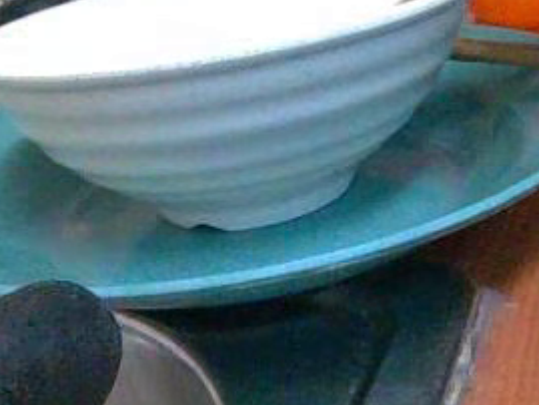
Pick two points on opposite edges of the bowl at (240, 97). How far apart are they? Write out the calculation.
Actual span ≈ 11.9 cm
Edges: (22, 134), (445, 63)
Span in pixels = √((445 - 22)² + (134 - 63)²) = 429 px
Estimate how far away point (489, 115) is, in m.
0.274
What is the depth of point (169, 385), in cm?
22.8
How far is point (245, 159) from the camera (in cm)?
21.3
